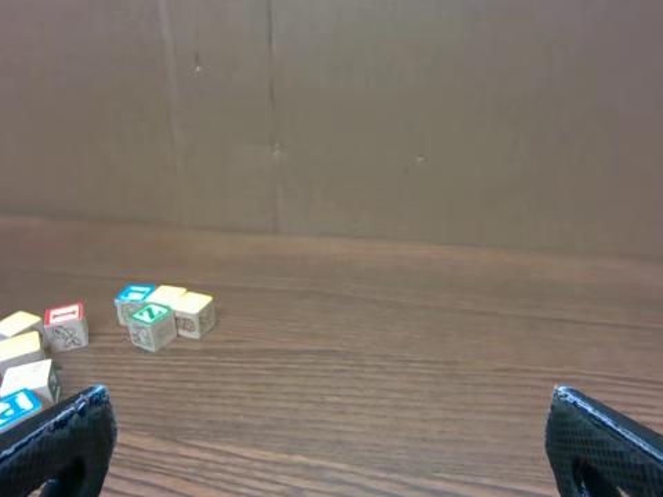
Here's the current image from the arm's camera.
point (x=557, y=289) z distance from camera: 509 millimetres
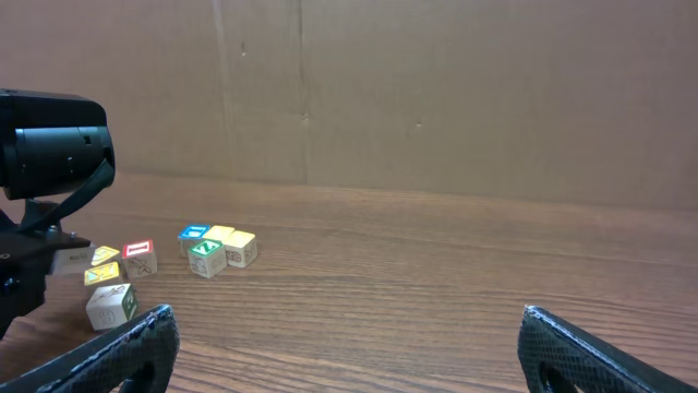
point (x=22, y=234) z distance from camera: 270 millimetres
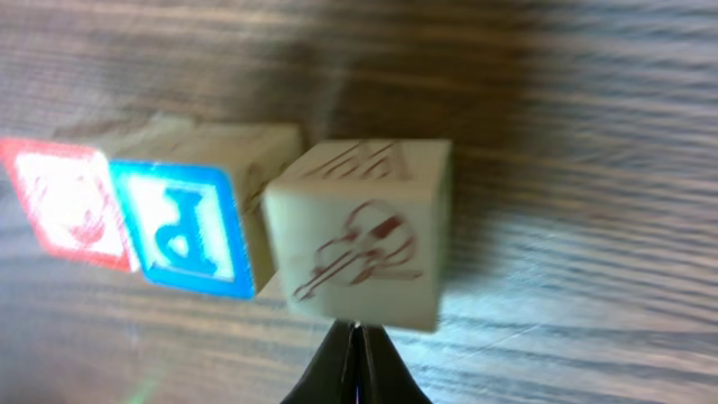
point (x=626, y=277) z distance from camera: 82 millimetres
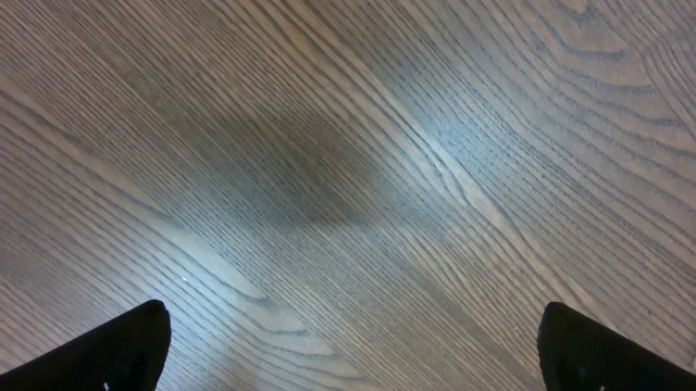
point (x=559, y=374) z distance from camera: 81 millimetres
